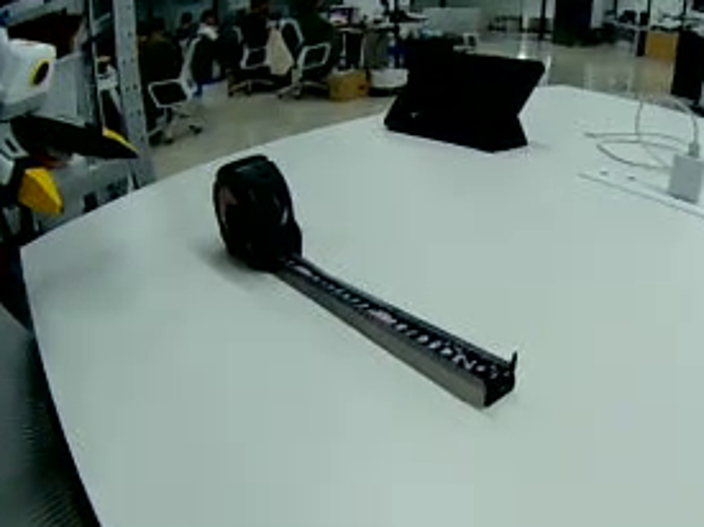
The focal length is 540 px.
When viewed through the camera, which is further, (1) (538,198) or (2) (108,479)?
(1) (538,198)

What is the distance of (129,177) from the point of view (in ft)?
3.90

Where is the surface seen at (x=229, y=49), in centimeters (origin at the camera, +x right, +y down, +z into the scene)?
(-140.6, -229.7, 544.4)

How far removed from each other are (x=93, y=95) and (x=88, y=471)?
5.182 ft

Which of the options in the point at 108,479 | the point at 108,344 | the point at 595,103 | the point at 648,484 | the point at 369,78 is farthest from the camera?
the point at 369,78

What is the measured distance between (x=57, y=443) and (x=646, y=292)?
439mm

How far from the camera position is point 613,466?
0.23 m

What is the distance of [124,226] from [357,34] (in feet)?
16.79

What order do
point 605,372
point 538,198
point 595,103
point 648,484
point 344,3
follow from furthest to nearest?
point 344,3, point 595,103, point 538,198, point 605,372, point 648,484

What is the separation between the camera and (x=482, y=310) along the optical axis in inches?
14.34

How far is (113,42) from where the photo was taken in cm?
104.4

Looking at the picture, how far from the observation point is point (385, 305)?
0.36 metres

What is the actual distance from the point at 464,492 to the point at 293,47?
217.00 inches

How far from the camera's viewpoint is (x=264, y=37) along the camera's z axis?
17.351 ft

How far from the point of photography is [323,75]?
17.084 ft

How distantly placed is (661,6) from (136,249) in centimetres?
666.5

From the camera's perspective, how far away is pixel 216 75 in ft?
18.09

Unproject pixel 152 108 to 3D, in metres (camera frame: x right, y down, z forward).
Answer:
(-1.747, -1.358, 4.326)

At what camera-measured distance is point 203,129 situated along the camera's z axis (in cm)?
465.6

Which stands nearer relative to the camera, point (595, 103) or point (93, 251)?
point (93, 251)

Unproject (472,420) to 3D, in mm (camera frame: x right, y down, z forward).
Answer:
(62, 82, 271)

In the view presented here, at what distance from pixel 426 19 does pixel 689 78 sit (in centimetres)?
293.2

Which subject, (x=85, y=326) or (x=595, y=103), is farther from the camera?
(x=595, y=103)
